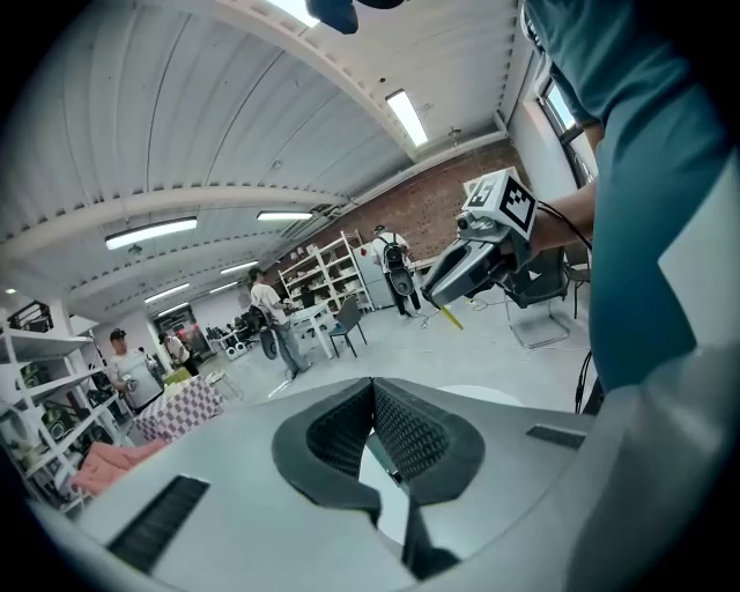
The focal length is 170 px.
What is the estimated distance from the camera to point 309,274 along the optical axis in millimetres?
6552

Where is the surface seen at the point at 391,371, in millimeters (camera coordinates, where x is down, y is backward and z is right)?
(1216, -2512, 302)

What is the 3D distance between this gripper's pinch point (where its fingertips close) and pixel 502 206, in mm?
282

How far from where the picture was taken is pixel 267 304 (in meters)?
3.050

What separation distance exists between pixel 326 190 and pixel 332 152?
5.500 feet

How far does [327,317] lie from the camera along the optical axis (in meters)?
4.117

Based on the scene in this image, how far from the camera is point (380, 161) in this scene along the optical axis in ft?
13.192

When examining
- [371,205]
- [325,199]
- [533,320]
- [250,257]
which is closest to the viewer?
[533,320]

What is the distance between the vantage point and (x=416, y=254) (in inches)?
213.82

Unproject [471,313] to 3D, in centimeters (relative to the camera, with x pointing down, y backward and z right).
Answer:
(43.6, -319.6, 198.8)

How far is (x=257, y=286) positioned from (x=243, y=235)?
324.6 cm

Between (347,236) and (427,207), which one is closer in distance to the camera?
(427,207)

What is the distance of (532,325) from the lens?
2071 mm

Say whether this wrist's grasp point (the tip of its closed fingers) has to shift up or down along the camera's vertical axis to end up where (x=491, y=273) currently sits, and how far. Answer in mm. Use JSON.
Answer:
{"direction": "up", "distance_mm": 85}

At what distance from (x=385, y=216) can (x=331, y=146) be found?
2902mm

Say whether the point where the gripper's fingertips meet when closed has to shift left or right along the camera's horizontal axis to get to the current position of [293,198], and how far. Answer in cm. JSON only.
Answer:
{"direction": "left", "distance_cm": 195.0}

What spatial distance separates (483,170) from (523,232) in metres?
5.603

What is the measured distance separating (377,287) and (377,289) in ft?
0.257

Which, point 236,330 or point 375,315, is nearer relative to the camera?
point 375,315

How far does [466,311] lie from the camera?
3.374 m

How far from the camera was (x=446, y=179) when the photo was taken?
14.022 ft

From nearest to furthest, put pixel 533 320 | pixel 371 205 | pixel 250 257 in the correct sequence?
pixel 533 320 < pixel 371 205 < pixel 250 257

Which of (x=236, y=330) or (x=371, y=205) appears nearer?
(x=371, y=205)

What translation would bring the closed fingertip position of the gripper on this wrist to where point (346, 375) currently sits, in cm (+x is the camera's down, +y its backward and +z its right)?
(138.1, -271.2, -44.3)

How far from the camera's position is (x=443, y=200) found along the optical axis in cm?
451.9

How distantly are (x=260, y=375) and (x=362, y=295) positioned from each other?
3904mm

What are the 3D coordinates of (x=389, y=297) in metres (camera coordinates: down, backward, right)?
(0.177, -5.502, 0.556)
